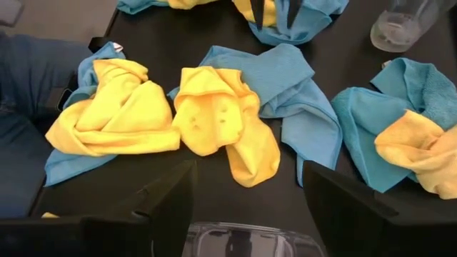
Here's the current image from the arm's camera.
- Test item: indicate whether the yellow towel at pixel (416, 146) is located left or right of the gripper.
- Right
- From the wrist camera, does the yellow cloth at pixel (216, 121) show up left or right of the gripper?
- Left
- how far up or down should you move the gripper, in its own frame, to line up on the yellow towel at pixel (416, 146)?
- Down: 9.1cm
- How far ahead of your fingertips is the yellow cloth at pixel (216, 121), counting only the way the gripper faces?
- 25.4cm
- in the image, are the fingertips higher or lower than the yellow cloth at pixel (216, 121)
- Lower
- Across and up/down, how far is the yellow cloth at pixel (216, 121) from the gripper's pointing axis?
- Left: 3.2cm and down: 6.1cm
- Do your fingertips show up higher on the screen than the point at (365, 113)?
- No
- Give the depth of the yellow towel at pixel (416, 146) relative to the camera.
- 34.9cm
